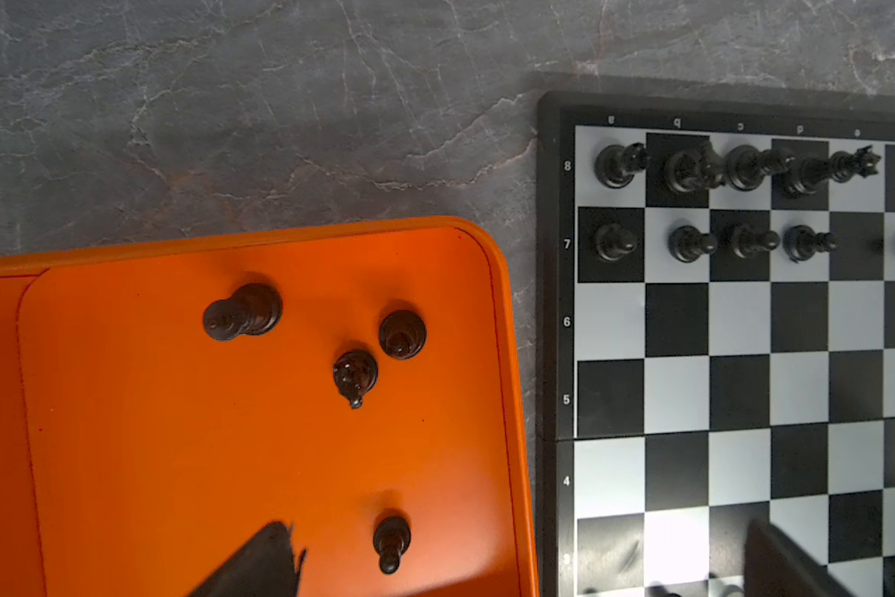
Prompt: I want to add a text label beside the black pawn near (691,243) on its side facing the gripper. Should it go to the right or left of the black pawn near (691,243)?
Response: left

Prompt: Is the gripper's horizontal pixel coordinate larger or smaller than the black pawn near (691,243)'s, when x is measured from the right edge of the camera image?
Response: larger

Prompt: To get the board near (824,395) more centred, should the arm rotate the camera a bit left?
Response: no

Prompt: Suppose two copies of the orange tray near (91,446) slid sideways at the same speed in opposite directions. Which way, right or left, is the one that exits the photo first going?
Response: left

